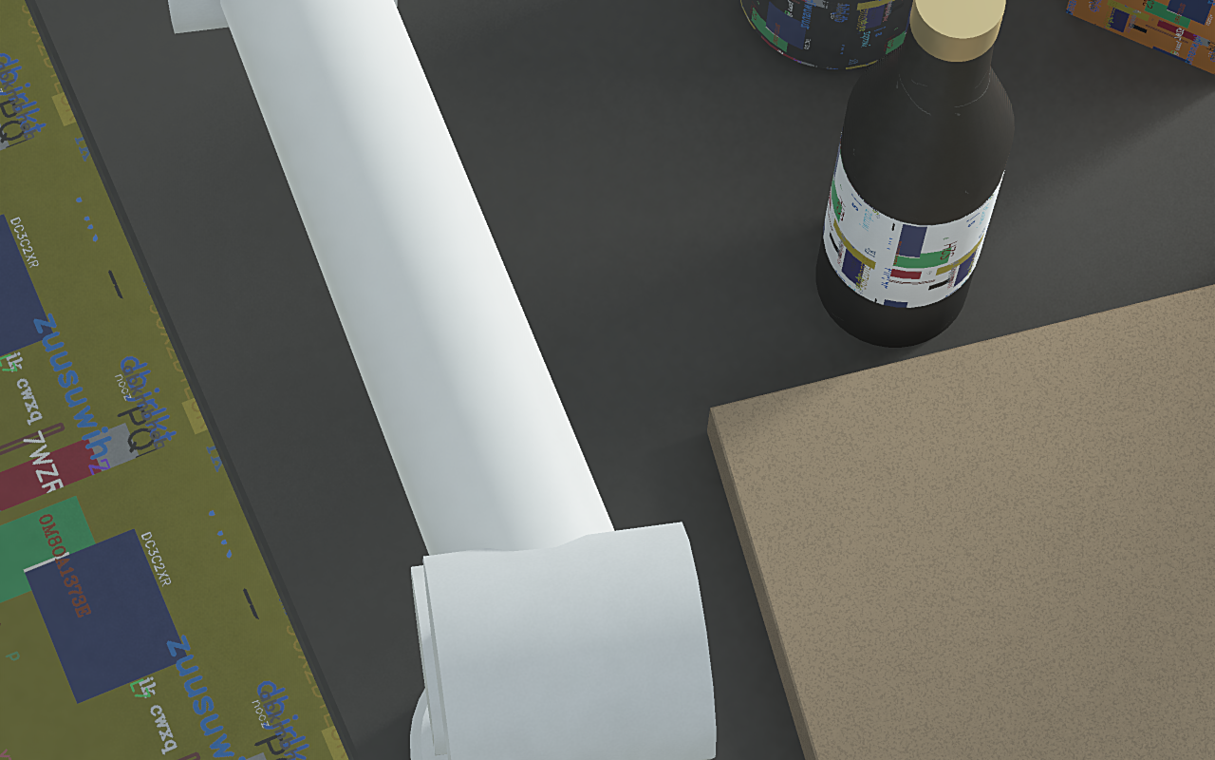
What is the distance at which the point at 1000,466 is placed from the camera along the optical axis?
52.37 inches

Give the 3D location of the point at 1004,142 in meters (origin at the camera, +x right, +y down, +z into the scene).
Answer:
(0.140, -0.083, 1.249)

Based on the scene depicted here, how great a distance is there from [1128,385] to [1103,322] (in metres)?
0.027

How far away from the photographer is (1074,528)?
132.2cm

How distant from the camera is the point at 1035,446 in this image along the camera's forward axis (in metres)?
1.334

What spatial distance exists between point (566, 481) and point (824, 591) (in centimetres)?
38.4

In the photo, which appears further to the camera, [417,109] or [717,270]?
[717,270]

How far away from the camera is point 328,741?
2.060m

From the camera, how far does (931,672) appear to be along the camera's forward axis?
130.0 centimetres

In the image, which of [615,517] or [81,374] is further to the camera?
[81,374]

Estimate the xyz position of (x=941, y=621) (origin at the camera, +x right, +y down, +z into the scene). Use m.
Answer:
(0.123, 0.089, 1.307)

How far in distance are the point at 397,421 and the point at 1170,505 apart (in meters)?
0.452

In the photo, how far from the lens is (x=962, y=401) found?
1.340 metres

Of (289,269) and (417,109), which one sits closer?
(417,109)

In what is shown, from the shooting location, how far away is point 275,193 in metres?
1.394

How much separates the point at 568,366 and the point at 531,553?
1.480 feet

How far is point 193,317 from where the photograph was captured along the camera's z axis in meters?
1.374
